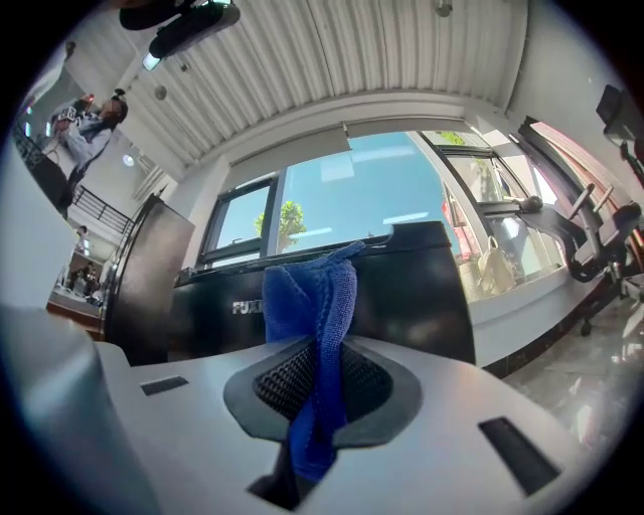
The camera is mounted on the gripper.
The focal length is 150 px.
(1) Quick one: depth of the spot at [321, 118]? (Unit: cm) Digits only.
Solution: 152.1
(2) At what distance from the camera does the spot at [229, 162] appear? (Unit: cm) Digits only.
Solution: 192.6
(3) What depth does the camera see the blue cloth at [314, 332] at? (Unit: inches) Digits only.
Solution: 3.9
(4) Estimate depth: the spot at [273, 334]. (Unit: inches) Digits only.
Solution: 4.2
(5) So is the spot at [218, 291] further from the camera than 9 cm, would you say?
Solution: yes
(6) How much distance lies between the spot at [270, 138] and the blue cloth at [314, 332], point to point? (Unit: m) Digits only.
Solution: 2.473
